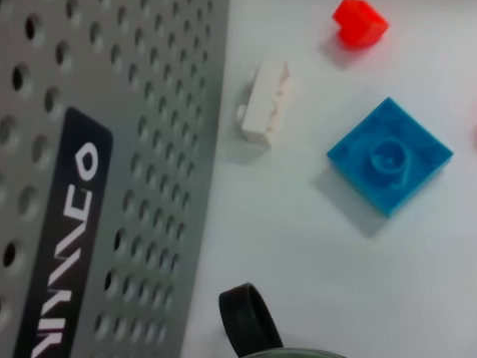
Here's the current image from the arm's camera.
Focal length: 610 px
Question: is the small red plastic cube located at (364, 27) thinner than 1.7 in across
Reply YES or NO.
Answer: YES

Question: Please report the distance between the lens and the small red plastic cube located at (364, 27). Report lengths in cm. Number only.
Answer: 23.3

